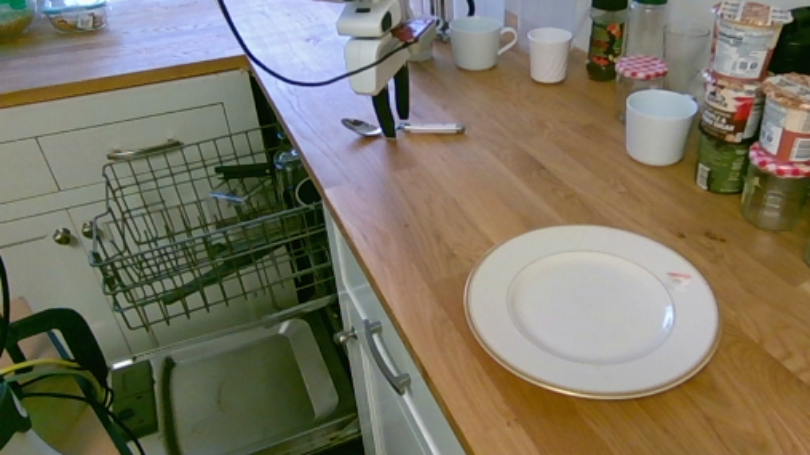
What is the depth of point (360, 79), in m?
0.843
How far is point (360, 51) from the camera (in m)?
0.828
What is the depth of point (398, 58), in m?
0.920
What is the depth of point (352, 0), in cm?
77.3
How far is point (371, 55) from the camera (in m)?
0.826
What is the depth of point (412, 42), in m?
0.972
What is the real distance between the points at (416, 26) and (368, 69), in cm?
18.2
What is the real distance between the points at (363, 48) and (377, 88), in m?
0.058
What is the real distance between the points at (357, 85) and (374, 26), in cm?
8.6
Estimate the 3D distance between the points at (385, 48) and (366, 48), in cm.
5.6
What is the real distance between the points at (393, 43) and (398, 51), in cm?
1.7
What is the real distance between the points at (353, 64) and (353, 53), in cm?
1.5
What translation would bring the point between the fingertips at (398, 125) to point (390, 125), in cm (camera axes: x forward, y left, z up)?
-5.1, 0.4, -0.6
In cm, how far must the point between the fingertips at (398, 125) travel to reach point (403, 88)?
6.0
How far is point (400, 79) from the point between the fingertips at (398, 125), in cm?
7.4
